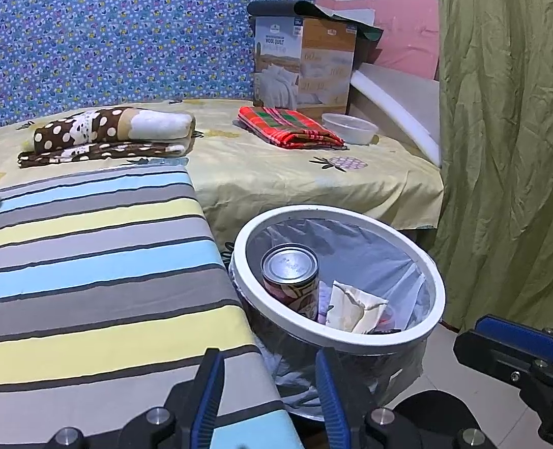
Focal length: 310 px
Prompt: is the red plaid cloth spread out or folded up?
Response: the red plaid cloth is folded up.

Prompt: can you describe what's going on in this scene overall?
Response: it's an indoor room with a surface covered in colorful stripes in front and a yellowish patterned cover behind it, holding folded fabrics, a bowl and a cardboard box. a lined round bin with some items in it stands beside the striped surface, and a green curtain hangs on the right. black gripper parts show along the bottom edge.

Prompt: Depth of the point at <340, 322> from the viewer?
Response: 311 mm

Prompt: How far into the scene is the bed @ <273, 175>, counting from the camera?
Response: 741 mm

Prompt: Please report the distance between the lens and the round white trash bin @ <435, 302>.
Response: 294 mm

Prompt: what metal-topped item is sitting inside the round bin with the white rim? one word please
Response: can

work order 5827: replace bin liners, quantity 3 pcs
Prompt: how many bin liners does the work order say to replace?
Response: the work order says to replace 3 pcs.

